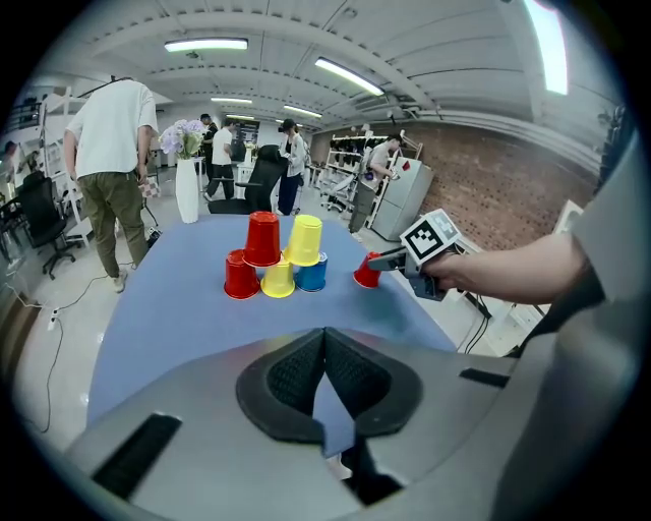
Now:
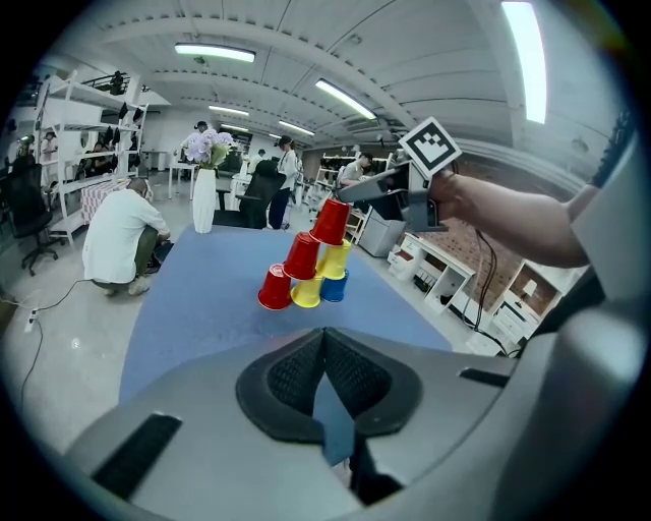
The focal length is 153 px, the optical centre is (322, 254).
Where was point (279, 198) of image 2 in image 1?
[289, 185]
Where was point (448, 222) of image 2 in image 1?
[465, 204]
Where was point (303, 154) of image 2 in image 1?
[313, 137]
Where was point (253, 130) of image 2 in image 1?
[260, 118]
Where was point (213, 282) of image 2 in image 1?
[185, 270]
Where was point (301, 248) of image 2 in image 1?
[253, 230]
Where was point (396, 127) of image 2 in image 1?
[406, 103]
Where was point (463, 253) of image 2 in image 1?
[482, 238]
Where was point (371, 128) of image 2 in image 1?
[381, 105]
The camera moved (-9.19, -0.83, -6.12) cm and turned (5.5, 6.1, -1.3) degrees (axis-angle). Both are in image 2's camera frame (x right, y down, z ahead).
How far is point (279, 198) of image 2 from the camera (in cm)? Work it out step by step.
Match in image 1: (289, 185)
Lens distortion: small
Corrected for the turn = (289, 185) rotated by (-5.5, -6.1, 1.3) degrees = (275, 199)
Shift in x = 275 - 279 = -4 px, too small to triangulate
Depth by eye ≈ 242.8 cm
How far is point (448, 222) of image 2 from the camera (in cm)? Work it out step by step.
Match in image 1: (465, 204)
Lens distortion: too large to triangulate
Depth by eye ≈ 220.2 cm
